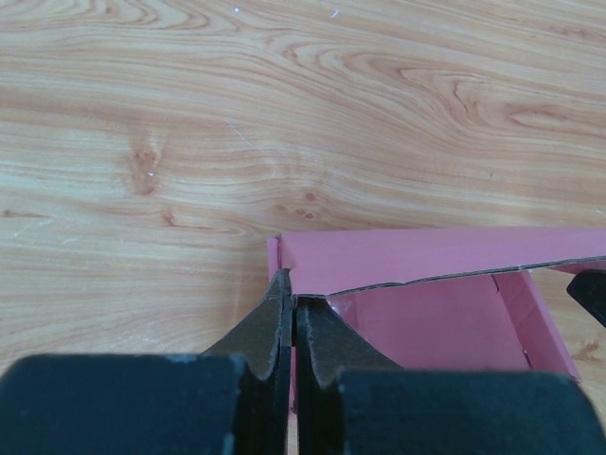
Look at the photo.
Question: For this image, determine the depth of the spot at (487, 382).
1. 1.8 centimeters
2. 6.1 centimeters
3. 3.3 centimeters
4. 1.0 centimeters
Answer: 3. 3.3 centimeters

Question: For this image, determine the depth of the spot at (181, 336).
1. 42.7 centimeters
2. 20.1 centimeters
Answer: 2. 20.1 centimeters

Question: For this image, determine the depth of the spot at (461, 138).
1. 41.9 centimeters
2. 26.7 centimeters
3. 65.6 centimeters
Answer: 2. 26.7 centimeters

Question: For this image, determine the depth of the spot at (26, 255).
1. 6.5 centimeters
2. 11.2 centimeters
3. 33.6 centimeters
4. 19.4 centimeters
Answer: 4. 19.4 centimeters

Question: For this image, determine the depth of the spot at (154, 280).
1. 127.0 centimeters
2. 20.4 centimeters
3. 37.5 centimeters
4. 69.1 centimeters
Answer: 2. 20.4 centimeters

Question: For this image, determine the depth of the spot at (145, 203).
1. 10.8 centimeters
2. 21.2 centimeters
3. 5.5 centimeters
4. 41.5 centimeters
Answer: 2. 21.2 centimeters

